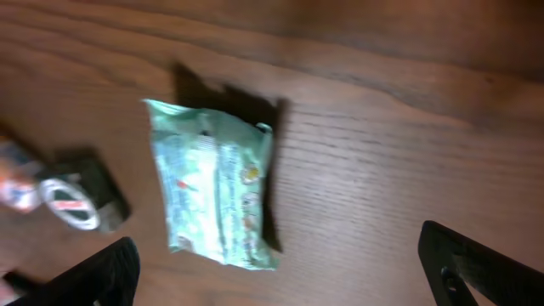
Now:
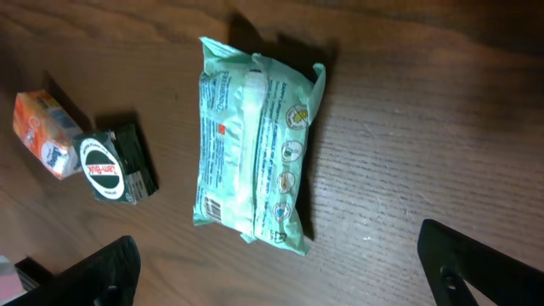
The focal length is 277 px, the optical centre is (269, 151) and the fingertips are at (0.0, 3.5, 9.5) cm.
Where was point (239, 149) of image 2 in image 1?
[202, 200]
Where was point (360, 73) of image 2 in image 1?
[305, 122]
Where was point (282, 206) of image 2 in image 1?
[248, 241]
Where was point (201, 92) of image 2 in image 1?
[156, 149]
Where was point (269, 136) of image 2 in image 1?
[227, 190]
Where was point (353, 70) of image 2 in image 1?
[298, 119]
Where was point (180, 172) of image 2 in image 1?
[151, 199]
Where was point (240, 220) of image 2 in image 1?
[213, 253]
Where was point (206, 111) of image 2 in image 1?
[164, 166]
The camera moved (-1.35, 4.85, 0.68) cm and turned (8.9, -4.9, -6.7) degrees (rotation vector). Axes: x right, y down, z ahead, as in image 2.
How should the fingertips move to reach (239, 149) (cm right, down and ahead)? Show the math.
Match in image 1: (202, 200)
Lens distortion: small
Corrected for the turn = (202, 200) rotated by (-8.9, 4.9, 6.7) degrees = (217, 238)
Disparity in y = 238 - 149 = 89 px
Pixels from centre = 238 - 151 = 87 px
Depth = (focal length * move down - pixels from centre * move ahead) / disparity = (277 * 4.85 - 87 * 0.68) / 89 = (1343.45 - 59.16) / 89 = 1284.29 / 89 = 14.4 cm
Right of the camera = (x - centre x) * depth / focal length = (239 - 269) * 14.4 / 277 = -1.6 cm
Down from the camera = (y - centre y) * depth / focal length = (149 - 151) * 14.4 / 277 = -0.1 cm
From the fingertips = (right, down, depth) - fingertips = (-1.6, -0.1, 14.4) - (0.0, 3.5, 9.5) = (-1.6, -3.6, 4.9) cm
Between the fingers? no
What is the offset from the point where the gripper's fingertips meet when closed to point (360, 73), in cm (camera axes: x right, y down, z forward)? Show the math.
Match in image 1: (305, 122)
Lens distortion: small
Corrected for the turn = (305, 122) rotated by (-8.9, 4.9, 6.7) degrees = (330, 171)
Disparity in y = 171 - 73 = 98 px
Pixels from centre = 171 - 151 = 20 px
Depth = (focal length * move down - pixels from centre * move ahead) / disparity = (277 * 4.85 - 20 * 0.68) / 98 = (1343.45 - 13.6) / 98 = 1329.85 / 98 = 13.6 cm
Right of the camera = (x - centre x) * depth / focal length = (360 - 269) * 13.6 / 277 = 4.5 cm
Down from the camera = (y - centre y) * depth / focal length = (73 - 151) * 13.6 / 277 = -3.8 cm
From the fingertips = (right, down, depth) - fingertips = (4.5, -3.8, 13.6) - (0.0, 3.5, 9.5) = (4.5, -7.3, 4.1) cm
Between the fingers? no
